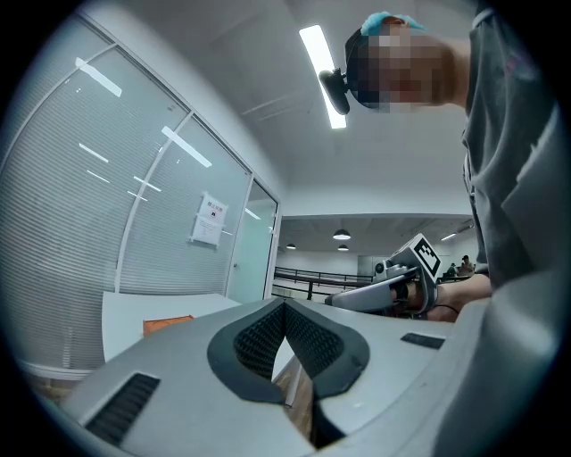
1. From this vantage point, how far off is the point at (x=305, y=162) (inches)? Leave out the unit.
118.6
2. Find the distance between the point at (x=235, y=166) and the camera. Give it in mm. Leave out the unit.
1575
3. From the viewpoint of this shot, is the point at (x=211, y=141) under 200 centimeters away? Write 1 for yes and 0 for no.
1
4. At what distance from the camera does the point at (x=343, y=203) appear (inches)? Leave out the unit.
91.6
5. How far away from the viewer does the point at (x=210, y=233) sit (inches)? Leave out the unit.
49.9
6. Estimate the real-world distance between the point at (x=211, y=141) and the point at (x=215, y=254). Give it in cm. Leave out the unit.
124.4
